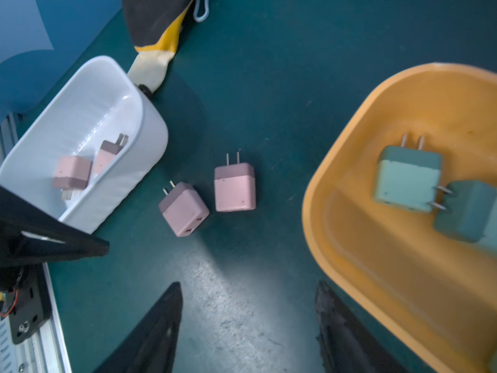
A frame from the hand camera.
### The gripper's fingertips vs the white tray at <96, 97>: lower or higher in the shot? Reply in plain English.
The gripper's fingertips are lower in the shot.

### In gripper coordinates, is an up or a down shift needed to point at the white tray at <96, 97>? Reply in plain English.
It's up in the gripper's frame.

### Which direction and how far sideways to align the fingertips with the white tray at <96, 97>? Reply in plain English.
That's 22.2 cm left.

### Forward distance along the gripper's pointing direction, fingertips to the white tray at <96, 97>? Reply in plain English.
Estimated 26.1 cm.

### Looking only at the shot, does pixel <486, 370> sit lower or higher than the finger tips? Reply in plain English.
In the shot, pixel <486, 370> appears lower than the finger tips.

